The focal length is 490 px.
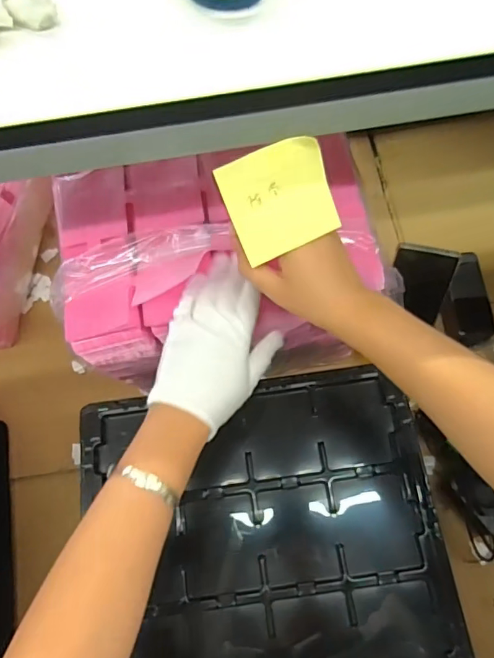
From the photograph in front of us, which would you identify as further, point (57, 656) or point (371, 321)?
point (371, 321)

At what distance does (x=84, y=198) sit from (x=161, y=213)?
0.284ft

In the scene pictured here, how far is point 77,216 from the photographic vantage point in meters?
0.524

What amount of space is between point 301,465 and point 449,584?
0.682ft

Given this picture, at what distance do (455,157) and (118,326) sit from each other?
0.702m

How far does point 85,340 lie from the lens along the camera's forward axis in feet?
1.604

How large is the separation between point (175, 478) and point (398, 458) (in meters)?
0.262

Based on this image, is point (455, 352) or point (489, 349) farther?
point (489, 349)

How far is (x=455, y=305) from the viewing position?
686 mm

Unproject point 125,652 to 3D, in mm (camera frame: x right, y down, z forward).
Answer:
(-85, 225, 339)

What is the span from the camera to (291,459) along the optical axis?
0.629 m

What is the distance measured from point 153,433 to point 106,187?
29.0 centimetres

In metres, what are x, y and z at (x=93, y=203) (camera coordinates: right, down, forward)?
(-0.165, -0.135, 0.527)

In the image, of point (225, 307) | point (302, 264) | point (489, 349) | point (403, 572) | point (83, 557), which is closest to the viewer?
point (83, 557)

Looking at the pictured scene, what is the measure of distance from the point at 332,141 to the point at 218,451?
15.39 inches

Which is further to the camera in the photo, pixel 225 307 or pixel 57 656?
pixel 225 307

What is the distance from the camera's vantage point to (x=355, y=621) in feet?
1.573

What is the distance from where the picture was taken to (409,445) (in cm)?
52.4

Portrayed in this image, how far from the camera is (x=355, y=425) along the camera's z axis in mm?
707

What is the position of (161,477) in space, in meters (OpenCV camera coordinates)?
(-0.066, 0.116, 0.381)

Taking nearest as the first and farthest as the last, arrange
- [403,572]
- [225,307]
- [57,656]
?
[57,656] < [225,307] < [403,572]

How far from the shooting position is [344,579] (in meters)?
0.492

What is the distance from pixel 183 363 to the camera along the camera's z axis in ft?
1.377
